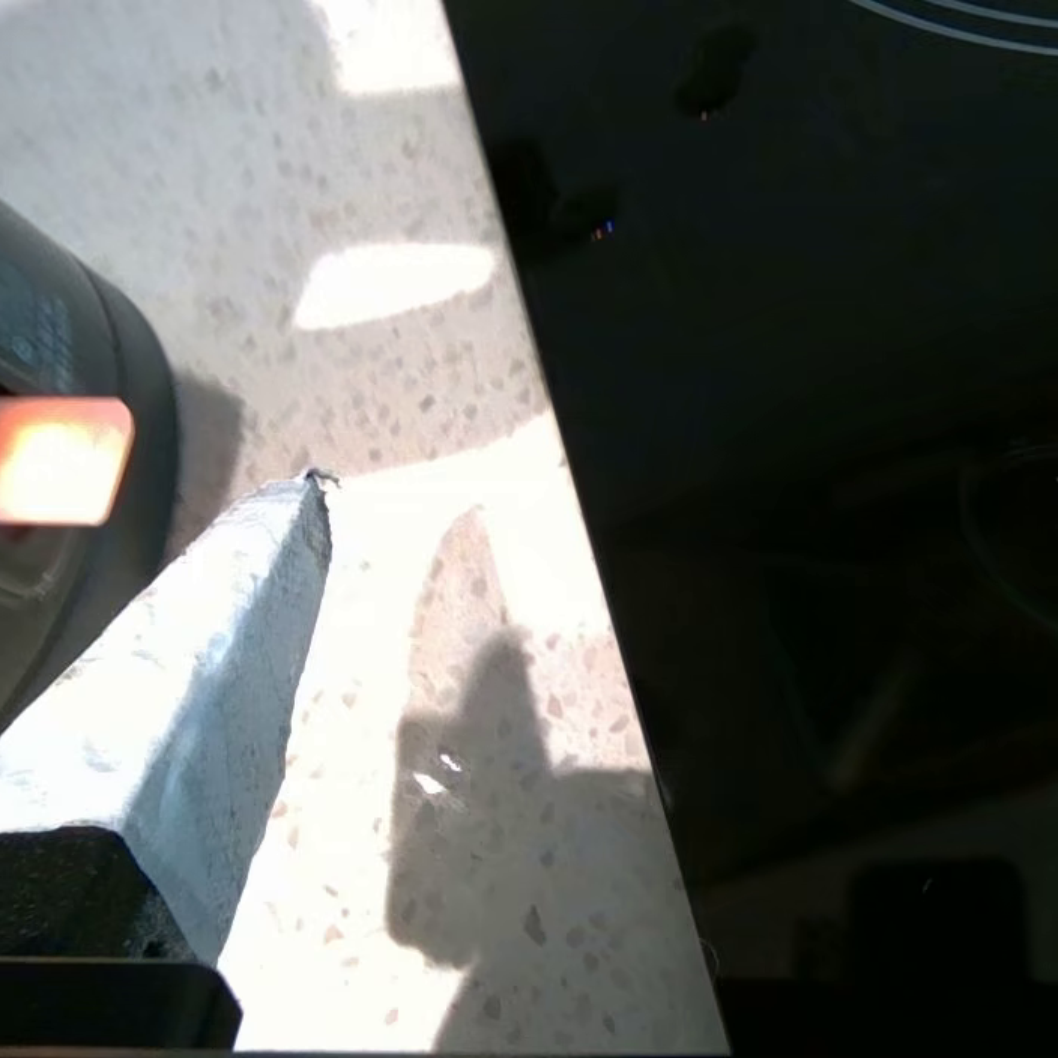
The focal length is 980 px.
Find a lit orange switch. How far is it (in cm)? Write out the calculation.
Pixel: (29, 457)
Edges: (23, 526), (35, 396)
Size in pixels = √((35 - 23)² + (526 - 396)²) = 131 px
Physical size ≈ 1.9 cm
Distance from the camera = focal length × physical size / size in pixels = 980 × 1.9 / 131 = 14.2 cm
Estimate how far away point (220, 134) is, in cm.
20.3
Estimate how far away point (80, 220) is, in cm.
20.4
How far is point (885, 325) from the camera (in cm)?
14.4
